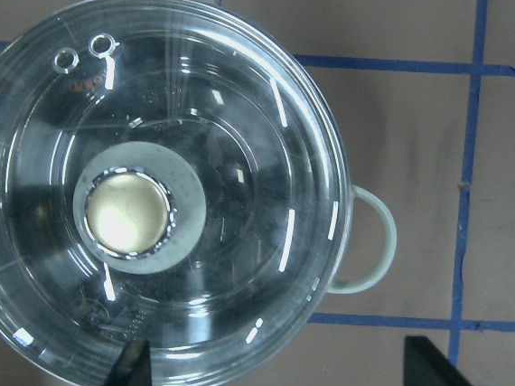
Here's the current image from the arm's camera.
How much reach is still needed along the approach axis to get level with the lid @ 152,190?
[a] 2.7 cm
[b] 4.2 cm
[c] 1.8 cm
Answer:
b
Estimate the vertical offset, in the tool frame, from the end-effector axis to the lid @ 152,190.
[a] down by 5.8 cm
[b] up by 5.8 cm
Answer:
b
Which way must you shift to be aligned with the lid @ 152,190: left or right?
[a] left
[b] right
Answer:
a
